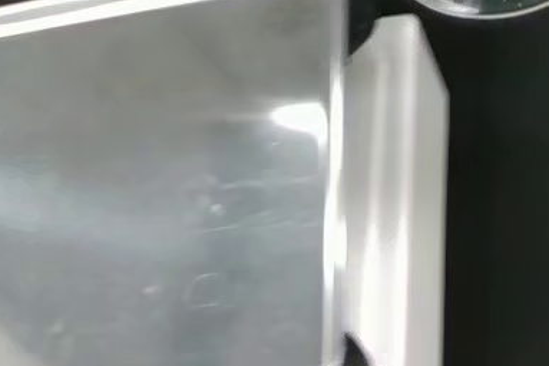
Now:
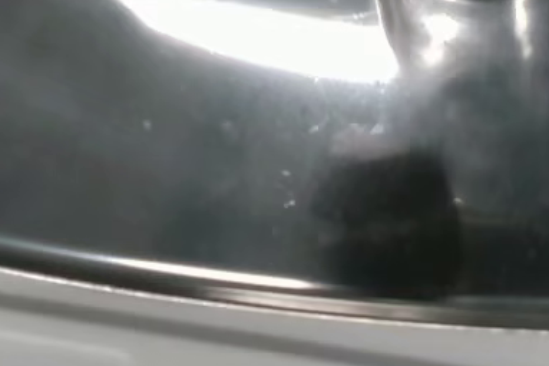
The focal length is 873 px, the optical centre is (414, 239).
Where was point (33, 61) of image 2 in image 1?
out of view
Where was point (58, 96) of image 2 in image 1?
out of view
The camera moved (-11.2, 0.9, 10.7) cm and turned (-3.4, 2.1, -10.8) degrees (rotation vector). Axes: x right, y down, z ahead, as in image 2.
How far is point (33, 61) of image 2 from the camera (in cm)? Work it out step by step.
In image 1: out of view, so can't triangulate
Depth: about 16.7 cm
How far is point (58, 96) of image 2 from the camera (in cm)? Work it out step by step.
In image 1: out of view, so can't triangulate
Depth: about 16.3 cm
